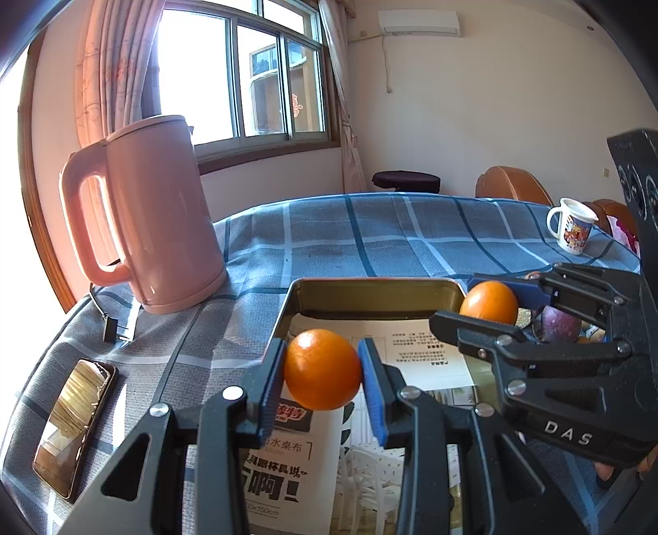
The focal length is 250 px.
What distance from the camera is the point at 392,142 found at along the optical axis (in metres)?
2.17

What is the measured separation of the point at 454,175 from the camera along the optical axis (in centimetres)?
206.5

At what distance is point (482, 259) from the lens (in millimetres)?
326

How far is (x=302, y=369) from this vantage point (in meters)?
0.10

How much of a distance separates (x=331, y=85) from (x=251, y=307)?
2386 millimetres

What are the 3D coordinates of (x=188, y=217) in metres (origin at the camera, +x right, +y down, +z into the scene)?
(-0.159, -0.077, 0.264)

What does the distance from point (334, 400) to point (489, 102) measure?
2709 millimetres

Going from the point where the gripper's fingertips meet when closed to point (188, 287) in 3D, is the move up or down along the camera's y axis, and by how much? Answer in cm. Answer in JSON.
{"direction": "up", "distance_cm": 2.8}

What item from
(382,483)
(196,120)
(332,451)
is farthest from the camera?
(196,120)

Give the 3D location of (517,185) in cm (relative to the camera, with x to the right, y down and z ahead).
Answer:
(110.3, -54.3, 102.1)

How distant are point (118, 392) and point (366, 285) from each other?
0.26 meters

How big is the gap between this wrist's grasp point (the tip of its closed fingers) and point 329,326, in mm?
103

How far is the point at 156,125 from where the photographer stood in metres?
0.18

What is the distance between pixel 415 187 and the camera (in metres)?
1.86

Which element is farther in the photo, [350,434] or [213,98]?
[213,98]

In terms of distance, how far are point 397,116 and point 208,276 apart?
2523 mm

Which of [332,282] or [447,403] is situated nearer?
[447,403]

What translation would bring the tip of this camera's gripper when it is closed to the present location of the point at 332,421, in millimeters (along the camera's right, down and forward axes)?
(7, 59, 21)

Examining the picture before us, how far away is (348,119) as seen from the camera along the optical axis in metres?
2.02

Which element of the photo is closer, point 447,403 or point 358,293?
point 447,403

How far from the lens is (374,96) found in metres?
1.98

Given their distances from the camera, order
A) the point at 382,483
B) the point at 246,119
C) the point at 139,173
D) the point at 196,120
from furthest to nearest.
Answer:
the point at 246,119 > the point at 196,120 > the point at 139,173 > the point at 382,483

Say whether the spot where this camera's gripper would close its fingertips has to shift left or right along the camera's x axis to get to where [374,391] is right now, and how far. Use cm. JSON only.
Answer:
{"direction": "right", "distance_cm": 1.9}

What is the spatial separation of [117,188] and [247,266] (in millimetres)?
210

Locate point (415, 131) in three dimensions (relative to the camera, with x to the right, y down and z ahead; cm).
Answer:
(91.9, -146.9, 201.2)

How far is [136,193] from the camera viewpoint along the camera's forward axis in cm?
20.4

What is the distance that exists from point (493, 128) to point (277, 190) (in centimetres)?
208.0
